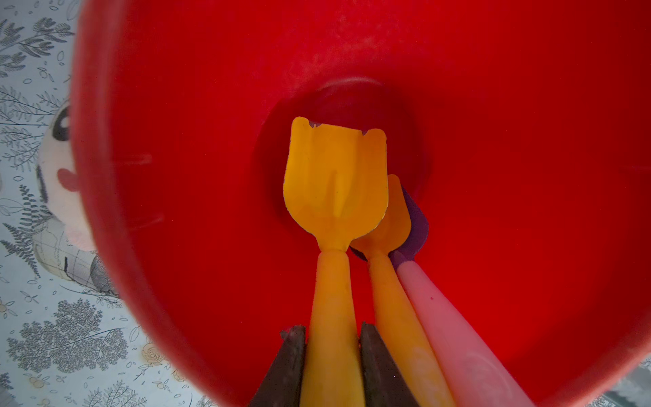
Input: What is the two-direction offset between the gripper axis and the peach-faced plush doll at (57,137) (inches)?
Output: 6.3 inches left, then 2.4 inches up.
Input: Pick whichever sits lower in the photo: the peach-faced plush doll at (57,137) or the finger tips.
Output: The finger tips.
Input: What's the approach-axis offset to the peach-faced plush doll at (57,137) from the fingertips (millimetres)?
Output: 75 millimetres.
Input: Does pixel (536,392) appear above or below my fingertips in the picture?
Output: Below.
